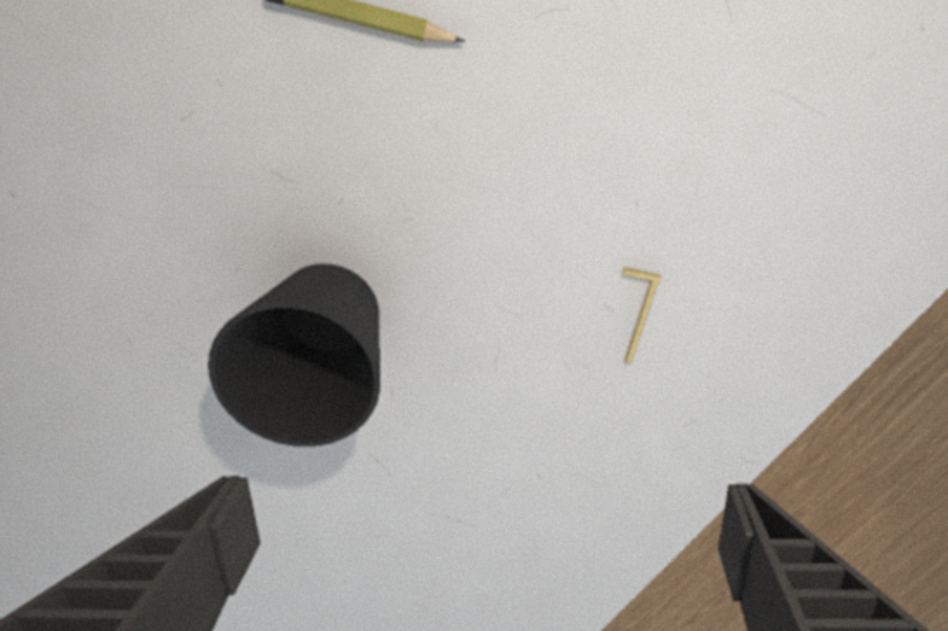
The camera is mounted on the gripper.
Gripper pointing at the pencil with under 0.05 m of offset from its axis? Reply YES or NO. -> NO.
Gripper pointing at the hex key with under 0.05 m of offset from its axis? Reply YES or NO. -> NO.
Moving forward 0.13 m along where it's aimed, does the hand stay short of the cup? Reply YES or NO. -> YES.
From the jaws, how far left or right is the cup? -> Left: 0.134 m.
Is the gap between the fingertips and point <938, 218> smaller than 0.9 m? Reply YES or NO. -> YES.
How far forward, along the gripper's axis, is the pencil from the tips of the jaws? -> 0.278 m.
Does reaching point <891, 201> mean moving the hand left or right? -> Right.
